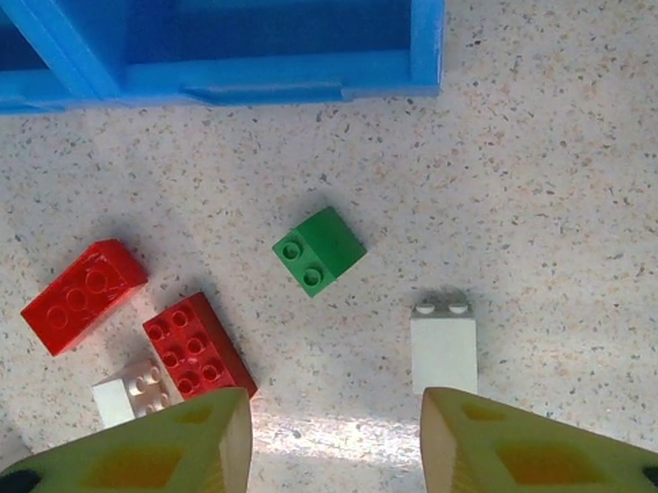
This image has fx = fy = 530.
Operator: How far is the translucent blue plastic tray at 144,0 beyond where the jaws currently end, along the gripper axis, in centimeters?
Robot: Approx. 20cm.
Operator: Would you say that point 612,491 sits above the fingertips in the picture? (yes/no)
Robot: No.
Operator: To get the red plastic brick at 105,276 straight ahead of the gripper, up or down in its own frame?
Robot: The gripper should go down.
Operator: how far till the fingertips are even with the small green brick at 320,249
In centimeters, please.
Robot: 15cm forward.
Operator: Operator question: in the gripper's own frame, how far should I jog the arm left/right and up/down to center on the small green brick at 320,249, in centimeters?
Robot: Go 1cm left and 5cm down.
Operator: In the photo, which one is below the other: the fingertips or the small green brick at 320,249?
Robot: In the photo, the fingertips are below the small green brick at 320,249.
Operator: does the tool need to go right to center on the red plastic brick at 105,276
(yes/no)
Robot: No
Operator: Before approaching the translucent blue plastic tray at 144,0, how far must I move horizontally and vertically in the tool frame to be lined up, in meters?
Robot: Move the gripper 0.09m left and 0.05m up.
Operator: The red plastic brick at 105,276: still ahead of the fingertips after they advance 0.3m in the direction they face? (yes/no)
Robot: No
